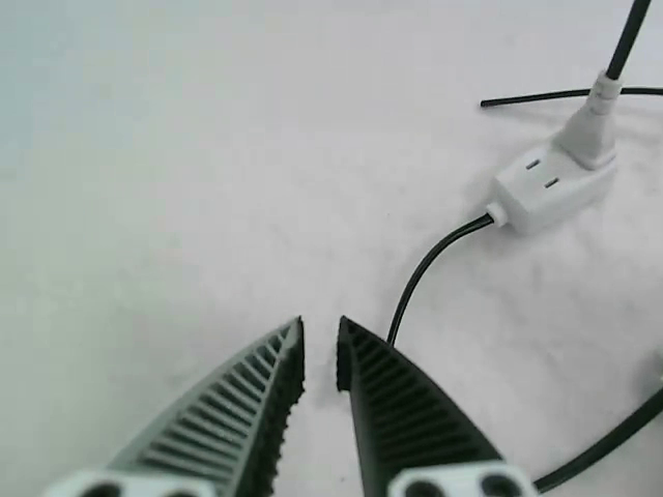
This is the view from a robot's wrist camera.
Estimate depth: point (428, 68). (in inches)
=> It's about 10.0 inches away.
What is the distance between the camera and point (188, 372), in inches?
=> Its depth is about 8.5 inches.
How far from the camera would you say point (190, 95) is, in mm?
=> Somewhere near 291 millimeters.
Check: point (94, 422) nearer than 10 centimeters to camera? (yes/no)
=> No
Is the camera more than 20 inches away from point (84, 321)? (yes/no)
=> No
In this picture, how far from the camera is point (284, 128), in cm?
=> Roughly 26.2 centimeters from the viewpoint.
